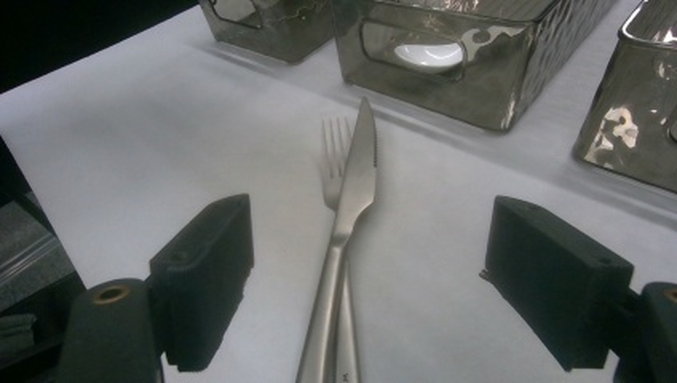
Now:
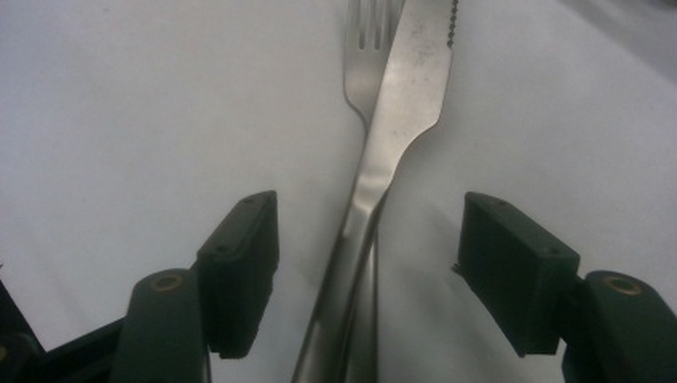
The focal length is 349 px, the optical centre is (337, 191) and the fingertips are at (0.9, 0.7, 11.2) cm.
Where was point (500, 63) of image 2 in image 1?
[411, 174]
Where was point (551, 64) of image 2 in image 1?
[440, 170]
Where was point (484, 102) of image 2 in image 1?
[405, 194]
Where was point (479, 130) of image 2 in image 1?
[405, 207]
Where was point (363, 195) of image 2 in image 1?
[336, 242]
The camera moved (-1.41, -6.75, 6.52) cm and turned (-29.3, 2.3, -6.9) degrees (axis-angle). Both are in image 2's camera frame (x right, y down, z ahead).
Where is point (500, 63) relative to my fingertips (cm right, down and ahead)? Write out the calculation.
Match in image 1: (411, 174)
Lens distortion: small
Without the rotation = (411, 174) rotated by (29.3, -2.3, 6.9) degrees = (421, -16)
Disparity in x = 421 - 500 = -79 px
Pixels from centre = 421 - 337 = 84 px
Depth = (focal length * move right - pixels from centre * move ahead) / disparity = (349 * (-1.41) - 84 * 6.52) / (-79) = (-492.09 - 547.68) / (-79) = -1039.77 / (-79) = 13.2 cm
Right of the camera = (x - centre x) * depth / focal length = (500 - 337) * 13.2 / 349 = 6.2 cm
Down from the camera = (y - centre y) * depth / focal length = (63 - 191) * 13.2 / 349 = -4.8 cm
From the fingertips = (right, down, depth) - fingertips = (6.2, -4.8, 13.2) - (0.9, 0.7, 11.2) = (5.3, -5.5, 2.0) cm
Would the fingertips close on that exact spot? no
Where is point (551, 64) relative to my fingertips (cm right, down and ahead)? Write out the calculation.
Match in image 1: (440, 170)
Lens distortion: small
Without the rotation = (440, 170) rotated by (29.3, -2.3, 6.9) degrees = (455, -16)
Disparity in x = 455 - 551 = -96 px
Pixels from centre = 455 - 337 = 118 px
Depth = (focal length * move right - pixels from centre * move ahead) / disparity = (349 * (-1.41) - 118 * 6.52) / (-96) = (-492.09 - 769.36) / (-96) = -1261.45 / (-96) = 13.1 cm
Right of the camera = (x - centre x) * depth / focal length = (551 - 337) * 13.1 / 349 = 8.0 cm
Down from the camera = (y - centre y) * depth / focal length = (64 - 191) * 13.1 / 349 = -4.8 cm
From the fingertips = (right, down, depth) - fingertips = (8.0, -4.8, 13.1) - (0.9, 0.7, 11.2) = (7.1, -5.5, 1.9) cm
Would the fingertips close on that exact spot? no
